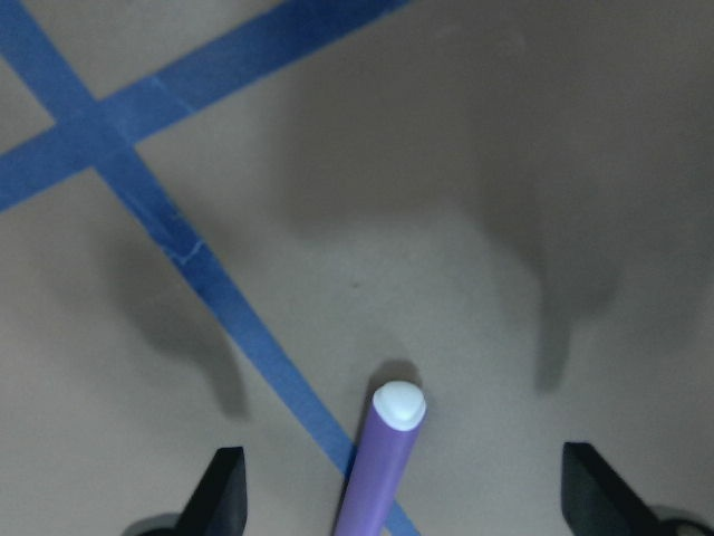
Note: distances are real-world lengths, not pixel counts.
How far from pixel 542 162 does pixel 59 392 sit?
14.1cm

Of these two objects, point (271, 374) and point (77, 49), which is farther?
point (271, 374)

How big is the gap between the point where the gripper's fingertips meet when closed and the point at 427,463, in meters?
0.017

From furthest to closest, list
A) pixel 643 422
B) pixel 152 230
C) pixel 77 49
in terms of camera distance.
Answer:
pixel 643 422 > pixel 152 230 > pixel 77 49

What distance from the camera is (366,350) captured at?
0.466 ft

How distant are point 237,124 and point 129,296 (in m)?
0.053

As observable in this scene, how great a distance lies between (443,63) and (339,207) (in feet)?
0.122

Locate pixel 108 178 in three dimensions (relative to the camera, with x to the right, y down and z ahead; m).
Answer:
(-0.053, -0.020, 0.110)

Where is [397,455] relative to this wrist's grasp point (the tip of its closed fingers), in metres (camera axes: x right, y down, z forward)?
(-0.002, -0.005, -0.013)

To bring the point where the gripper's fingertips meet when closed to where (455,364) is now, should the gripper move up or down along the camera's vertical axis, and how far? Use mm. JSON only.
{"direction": "up", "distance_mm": 31}

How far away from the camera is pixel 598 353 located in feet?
0.483

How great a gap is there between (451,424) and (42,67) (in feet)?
0.457

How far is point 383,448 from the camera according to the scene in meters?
0.147

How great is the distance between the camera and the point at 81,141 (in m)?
0.105

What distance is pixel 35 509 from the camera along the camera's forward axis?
176 mm

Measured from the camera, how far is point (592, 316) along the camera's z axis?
13.9 centimetres

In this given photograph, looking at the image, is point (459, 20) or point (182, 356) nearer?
point (459, 20)

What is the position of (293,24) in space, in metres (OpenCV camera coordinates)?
(-0.012, -0.045, 0.095)

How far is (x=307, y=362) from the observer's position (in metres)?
0.143

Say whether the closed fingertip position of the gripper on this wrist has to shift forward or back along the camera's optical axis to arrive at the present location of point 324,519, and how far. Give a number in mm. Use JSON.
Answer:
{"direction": "forward", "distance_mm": 27}

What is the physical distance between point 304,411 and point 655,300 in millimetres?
102

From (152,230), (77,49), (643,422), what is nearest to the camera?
(77,49)

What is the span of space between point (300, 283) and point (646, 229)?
0.278ft

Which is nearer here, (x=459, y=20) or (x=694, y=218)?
(x=459, y=20)

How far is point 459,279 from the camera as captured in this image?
130 mm

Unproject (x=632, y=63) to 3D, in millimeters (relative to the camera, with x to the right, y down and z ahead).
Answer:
(54, -41, 102)

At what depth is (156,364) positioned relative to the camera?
0.462 ft
